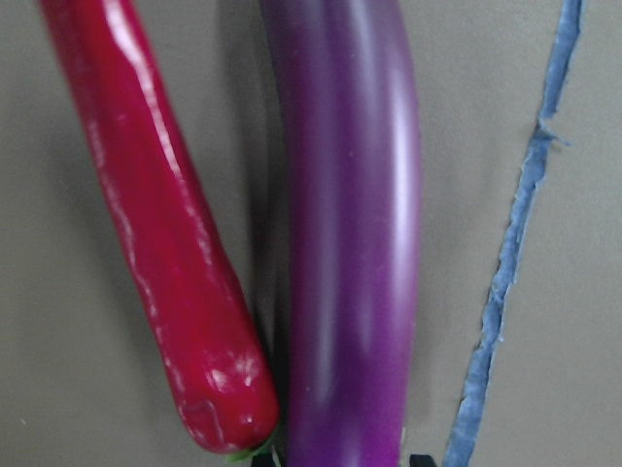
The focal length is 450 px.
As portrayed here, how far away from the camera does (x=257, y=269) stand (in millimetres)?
164

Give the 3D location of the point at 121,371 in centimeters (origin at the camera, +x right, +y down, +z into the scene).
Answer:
(-6.9, 4.9, 16.4)

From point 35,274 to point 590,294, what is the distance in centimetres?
20.3

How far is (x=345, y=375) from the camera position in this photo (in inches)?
5.13

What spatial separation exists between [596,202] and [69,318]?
19.8 cm

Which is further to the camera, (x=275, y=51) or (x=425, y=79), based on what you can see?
(x=425, y=79)

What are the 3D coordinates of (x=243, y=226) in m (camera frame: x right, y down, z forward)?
(-0.025, -0.004, 0.164)

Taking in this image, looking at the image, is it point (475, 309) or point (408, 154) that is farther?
point (475, 309)

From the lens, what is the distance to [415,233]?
13.6cm

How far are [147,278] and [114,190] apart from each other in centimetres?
2.9

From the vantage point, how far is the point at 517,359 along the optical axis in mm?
168

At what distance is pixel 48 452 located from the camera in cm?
16.4

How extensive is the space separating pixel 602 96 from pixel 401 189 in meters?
0.097

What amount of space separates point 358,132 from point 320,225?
0.028 m

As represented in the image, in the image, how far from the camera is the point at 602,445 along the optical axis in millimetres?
170

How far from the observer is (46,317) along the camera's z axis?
0.534 ft

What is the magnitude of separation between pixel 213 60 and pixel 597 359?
0.588 ft

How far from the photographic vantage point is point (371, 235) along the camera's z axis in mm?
128

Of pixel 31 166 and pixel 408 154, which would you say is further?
pixel 31 166

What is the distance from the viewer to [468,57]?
0.540ft

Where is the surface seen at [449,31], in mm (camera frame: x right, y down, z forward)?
(50, -74, 164)
